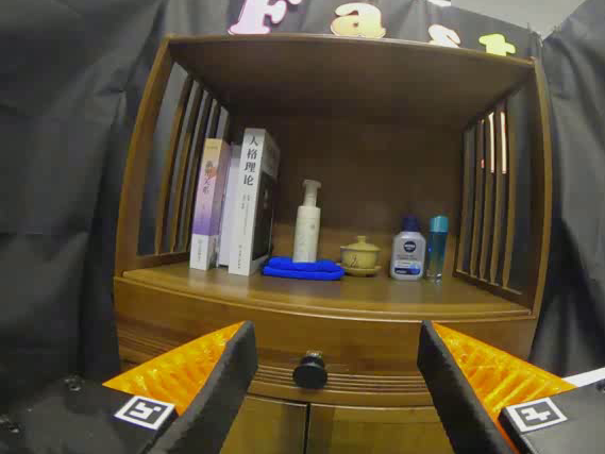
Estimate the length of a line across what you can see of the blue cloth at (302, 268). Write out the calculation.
Real span ≈ 13.7 cm
Opposite edges: (262, 266), (344, 271)
Span in the image = √((344 − 262)² + (271 − 266)²) = 82 px
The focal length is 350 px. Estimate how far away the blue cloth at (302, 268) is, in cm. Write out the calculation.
Distance from the camera = focal length × real span ÷ span in the image = 350 × 13.7 ÷ 82 = 58.5 cm
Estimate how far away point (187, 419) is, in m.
0.062
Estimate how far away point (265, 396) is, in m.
0.340
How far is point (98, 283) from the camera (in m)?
0.780
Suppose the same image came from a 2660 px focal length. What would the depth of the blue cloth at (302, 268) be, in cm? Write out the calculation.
Distance from the camera = focal length × real span ÷ span in the image = 2660 × 13.7 ÷ 82 = 444.4 cm
